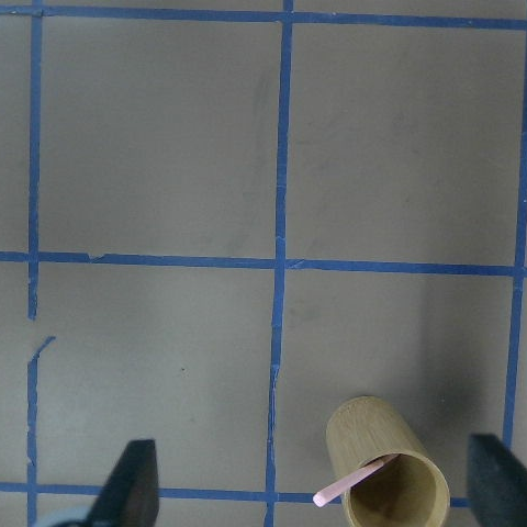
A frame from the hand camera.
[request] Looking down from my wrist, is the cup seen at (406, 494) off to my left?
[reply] No.
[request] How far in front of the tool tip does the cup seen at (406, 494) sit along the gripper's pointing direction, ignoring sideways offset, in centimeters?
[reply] 27.0 centimeters.
